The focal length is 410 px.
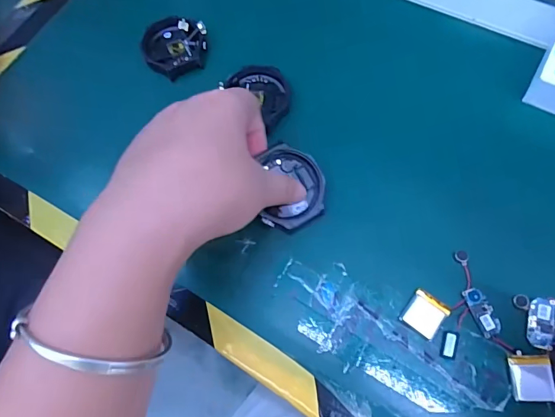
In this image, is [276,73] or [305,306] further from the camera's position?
[276,73]

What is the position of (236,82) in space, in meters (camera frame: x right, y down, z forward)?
(-0.030, -0.094, 0.306)

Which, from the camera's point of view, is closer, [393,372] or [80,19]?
[393,372]

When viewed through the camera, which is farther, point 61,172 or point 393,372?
point 61,172

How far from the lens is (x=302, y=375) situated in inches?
9.26

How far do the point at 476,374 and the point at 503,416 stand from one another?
2.3 centimetres

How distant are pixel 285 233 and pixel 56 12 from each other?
11.37 inches

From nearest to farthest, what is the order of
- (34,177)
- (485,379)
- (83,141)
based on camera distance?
(485,379) → (34,177) → (83,141)

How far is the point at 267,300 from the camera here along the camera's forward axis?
25.4 centimetres

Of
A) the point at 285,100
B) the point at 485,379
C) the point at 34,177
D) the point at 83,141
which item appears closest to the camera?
the point at 485,379

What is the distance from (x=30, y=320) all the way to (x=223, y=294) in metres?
0.12

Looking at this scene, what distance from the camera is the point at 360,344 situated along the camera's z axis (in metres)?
0.24

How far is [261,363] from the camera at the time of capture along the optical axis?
0.785 ft

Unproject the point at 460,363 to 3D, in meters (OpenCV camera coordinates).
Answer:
(0.103, 0.087, 0.232)

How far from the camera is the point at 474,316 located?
239 mm

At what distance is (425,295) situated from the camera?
0.796 feet

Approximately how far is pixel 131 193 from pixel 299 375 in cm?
14.2

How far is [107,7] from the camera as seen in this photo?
37.7cm

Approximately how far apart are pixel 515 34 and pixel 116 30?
33.7 cm

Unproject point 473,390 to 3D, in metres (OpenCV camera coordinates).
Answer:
(0.108, 0.100, 0.227)

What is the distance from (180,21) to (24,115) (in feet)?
0.48

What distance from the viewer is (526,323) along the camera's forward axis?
0.24m

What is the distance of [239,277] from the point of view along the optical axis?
259 mm
